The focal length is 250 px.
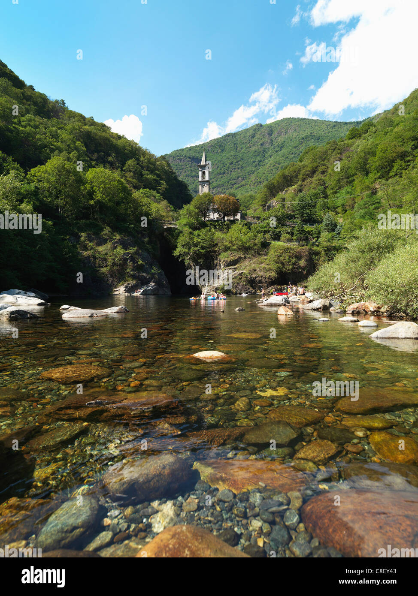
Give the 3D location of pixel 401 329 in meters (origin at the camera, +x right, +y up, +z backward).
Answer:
(8.12, -1.33, -10.62)

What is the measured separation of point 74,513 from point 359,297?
2530cm

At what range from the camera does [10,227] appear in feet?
96.5

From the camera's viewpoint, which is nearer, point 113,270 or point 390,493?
point 390,493

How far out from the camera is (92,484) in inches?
106

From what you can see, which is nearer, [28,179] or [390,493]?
[390,493]

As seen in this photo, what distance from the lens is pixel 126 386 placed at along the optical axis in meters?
5.46

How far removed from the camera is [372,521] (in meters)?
2.15

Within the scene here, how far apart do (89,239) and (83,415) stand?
54883mm

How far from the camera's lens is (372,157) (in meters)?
78.4

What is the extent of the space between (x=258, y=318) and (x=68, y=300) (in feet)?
87.7

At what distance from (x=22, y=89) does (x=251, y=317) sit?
323ft

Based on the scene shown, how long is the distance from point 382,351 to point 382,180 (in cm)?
8260

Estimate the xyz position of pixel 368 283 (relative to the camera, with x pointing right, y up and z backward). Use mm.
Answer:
(11496, 1065, -18109)

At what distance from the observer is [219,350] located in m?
8.70

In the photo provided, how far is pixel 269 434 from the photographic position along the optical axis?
3750mm

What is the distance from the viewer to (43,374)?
6.08 metres

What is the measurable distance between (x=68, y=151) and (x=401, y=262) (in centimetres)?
7977

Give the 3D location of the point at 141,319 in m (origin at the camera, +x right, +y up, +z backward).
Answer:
(-4.42, -1.40, -16.58)

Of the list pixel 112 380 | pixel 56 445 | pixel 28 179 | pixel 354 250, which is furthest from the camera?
pixel 28 179

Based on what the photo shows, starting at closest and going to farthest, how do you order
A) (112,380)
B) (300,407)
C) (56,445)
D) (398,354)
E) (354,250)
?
(56,445), (300,407), (112,380), (398,354), (354,250)

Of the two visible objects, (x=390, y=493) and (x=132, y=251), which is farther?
(x=132, y=251)

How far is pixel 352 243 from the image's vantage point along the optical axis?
24750 mm
